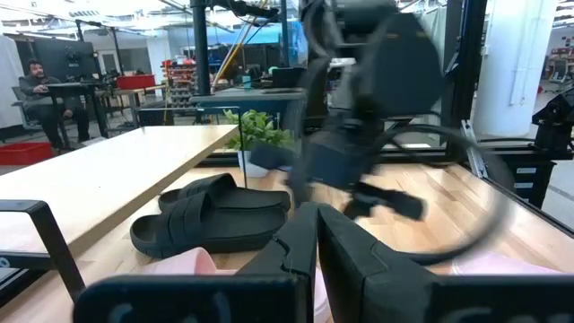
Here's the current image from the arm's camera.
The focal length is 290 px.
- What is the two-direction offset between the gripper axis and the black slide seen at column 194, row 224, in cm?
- Move the gripper 16 centimeters left and 19 centimeters down.
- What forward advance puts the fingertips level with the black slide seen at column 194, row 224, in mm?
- Something like 299 millimeters.
